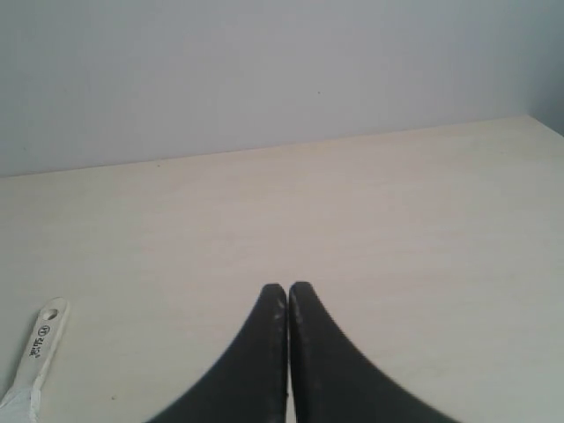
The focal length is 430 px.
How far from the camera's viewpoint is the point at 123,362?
1.187 ft

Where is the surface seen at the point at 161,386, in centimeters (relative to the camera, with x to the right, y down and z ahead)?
(-9.2, 14.9, 34.0)

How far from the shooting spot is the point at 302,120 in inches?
26.66

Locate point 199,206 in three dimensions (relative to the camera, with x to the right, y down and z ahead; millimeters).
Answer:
(-104, 16, 559)

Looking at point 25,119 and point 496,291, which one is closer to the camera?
point 496,291

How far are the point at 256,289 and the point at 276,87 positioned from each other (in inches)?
13.25

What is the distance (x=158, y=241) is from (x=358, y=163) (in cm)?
29.6

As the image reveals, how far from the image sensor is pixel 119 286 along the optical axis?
0.441 m

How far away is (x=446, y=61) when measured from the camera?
0.643 m

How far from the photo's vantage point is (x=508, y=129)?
674 millimetres

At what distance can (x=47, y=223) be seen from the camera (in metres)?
0.550

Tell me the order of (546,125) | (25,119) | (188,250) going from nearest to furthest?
(188,250)
(25,119)
(546,125)

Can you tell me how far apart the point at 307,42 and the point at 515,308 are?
0.424 meters

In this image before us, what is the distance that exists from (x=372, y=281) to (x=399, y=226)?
0.098 metres

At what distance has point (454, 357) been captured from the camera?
1.120 ft

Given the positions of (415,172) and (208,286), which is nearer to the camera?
(208,286)

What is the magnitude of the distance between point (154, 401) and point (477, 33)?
612mm

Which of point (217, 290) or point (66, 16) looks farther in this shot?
point (66, 16)

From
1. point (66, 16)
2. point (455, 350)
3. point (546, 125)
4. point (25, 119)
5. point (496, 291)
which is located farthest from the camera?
point (546, 125)

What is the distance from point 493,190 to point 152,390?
0.438m

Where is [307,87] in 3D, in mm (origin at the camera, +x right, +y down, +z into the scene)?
(41, -159, 649)

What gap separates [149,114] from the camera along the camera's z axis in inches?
25.81

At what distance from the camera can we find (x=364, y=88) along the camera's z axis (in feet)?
2.153
